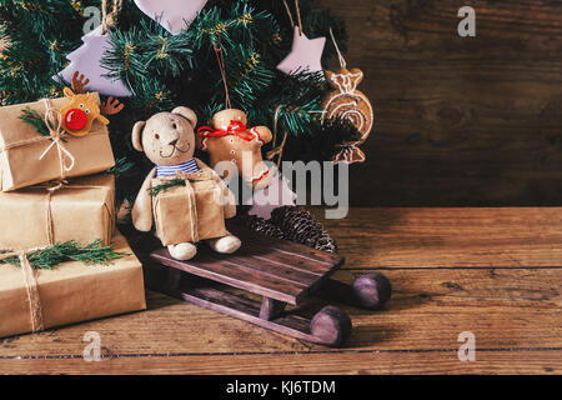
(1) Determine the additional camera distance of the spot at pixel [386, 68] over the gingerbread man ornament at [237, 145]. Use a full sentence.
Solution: Measured from the camera, the spot at pixel [386, 68] sits behind the gingerbread man ornament at [237, 145] by 13.4 inches.
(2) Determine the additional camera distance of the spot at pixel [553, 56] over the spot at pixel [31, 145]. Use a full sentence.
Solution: Measured from the camera, the spot at pixel [553, 56] sits behind the spot at pixel [31, 145] by 16.9 inches.
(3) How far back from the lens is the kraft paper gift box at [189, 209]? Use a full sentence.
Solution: The kraft paper gift box at [189, 209] is at a depth of 40.7 inches.
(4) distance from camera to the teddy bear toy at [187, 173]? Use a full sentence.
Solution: The range from the camera to the teddy bear toy at [187, 173] is 41.8 inches.
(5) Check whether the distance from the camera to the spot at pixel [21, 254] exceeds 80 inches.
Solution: no
